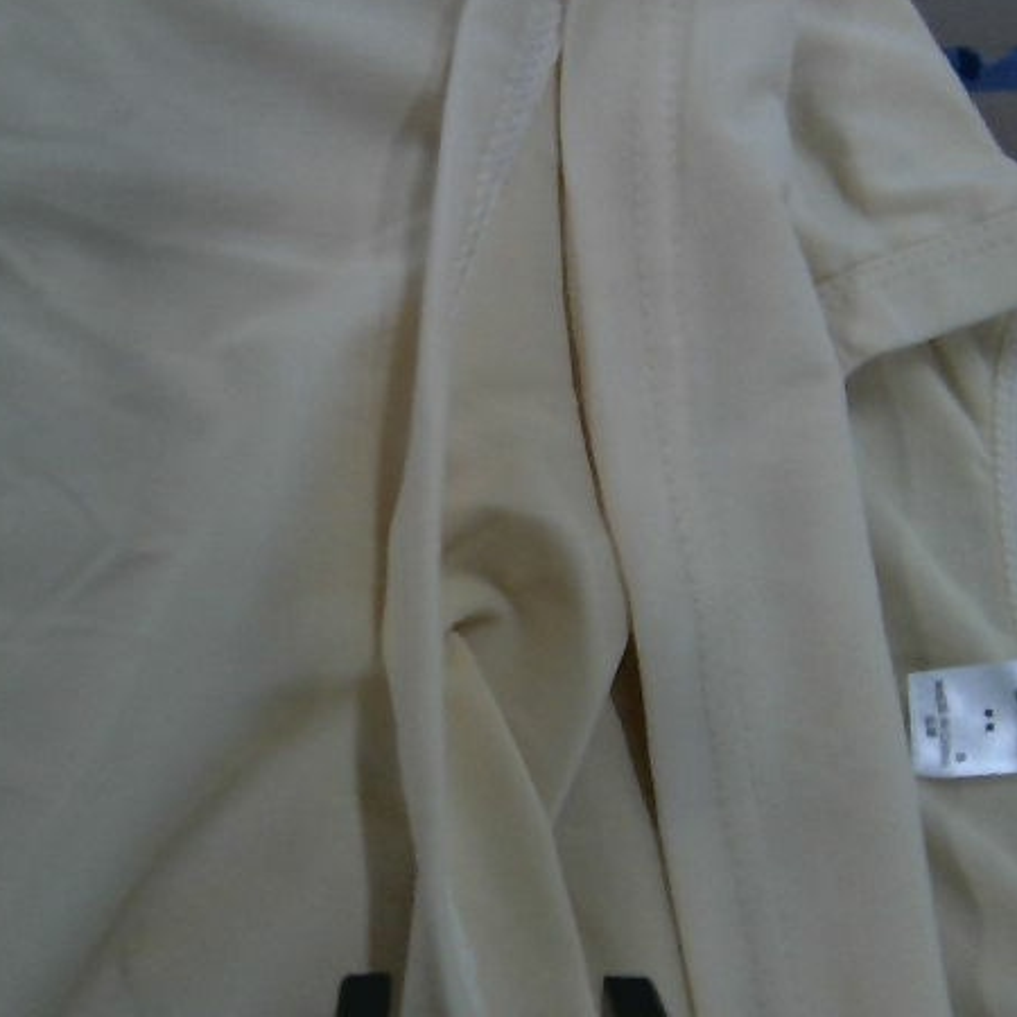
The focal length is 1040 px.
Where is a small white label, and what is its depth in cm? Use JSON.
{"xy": [979, 724], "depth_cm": 19.1}
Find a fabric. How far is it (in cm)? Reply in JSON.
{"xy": [362, 441], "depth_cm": 19.2}
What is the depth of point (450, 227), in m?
0.198
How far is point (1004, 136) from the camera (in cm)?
21.5
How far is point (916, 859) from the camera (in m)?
0.184
